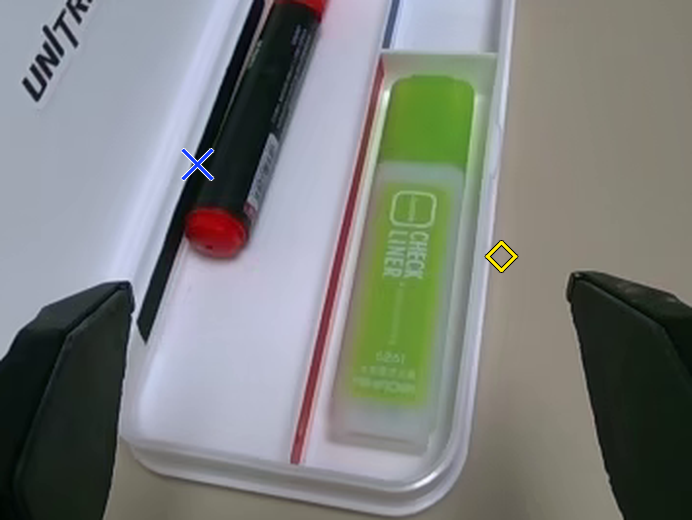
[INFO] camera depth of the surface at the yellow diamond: 214 mm
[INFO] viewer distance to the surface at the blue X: 225 mm
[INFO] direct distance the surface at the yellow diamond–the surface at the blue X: 91 mm
